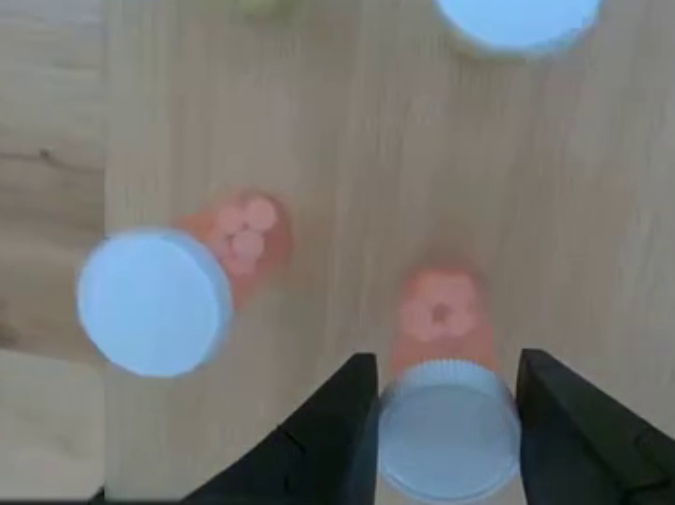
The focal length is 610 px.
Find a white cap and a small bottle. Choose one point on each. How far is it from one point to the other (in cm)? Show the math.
White cap: at (155, 293), depth ≈ 10.5 cm
Small bottle: at (450, 412), depth ≈ 9.4 cm
Gap in the image plane ≈ 5.3 cm
Depth gap = 10.5 − 9.4 = 1.1 cm
Total distance = √(gap in the image plane² + depth gap²) = √(5.3² + 1.1²) = 5.4 cm
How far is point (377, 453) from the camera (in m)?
0.096
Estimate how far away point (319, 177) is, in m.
0.159
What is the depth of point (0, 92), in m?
0.211
